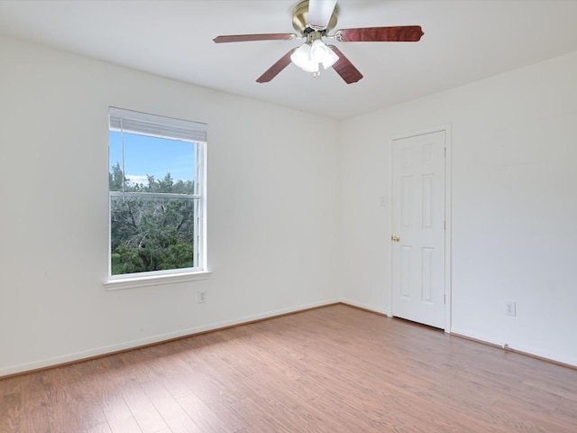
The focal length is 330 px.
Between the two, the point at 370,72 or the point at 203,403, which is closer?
the point at 203,403

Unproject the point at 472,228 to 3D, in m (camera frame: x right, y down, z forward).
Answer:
(1.79, 0.12, 3.24)

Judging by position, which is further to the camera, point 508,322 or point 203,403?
point 508,322

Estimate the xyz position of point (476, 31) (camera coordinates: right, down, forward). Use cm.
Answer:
(130, -128, 231)

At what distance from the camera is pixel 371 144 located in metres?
4.22

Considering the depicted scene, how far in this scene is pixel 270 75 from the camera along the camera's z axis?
7.93 ft

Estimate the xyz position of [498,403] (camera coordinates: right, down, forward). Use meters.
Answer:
(1.34, 1.19, 2.13)

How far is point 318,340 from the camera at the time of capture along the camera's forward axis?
3215 millimetres

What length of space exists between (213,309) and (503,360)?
8.75 ft

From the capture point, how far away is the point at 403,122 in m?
3.85

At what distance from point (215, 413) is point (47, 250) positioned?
1.80 metres

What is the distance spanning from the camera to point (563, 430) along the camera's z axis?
1.87 m

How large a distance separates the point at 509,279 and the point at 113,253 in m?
3.56

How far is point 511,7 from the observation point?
2047mm

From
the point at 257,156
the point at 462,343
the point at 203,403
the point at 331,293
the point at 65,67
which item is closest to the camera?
the point at 203,403

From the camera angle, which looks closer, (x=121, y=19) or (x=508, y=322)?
(x=121, y=19)

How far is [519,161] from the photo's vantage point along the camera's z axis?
294cm

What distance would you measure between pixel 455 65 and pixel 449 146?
839 mm

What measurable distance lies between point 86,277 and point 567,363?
3.95 m

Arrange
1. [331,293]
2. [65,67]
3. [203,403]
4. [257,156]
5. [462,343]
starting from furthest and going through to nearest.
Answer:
[331,293]
[257,156]
[462,343]
[65,67]
[203,403]

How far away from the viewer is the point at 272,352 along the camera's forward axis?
9.59 ft

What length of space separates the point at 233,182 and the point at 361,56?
1768 mm

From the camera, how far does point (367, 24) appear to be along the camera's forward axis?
7.42 feet
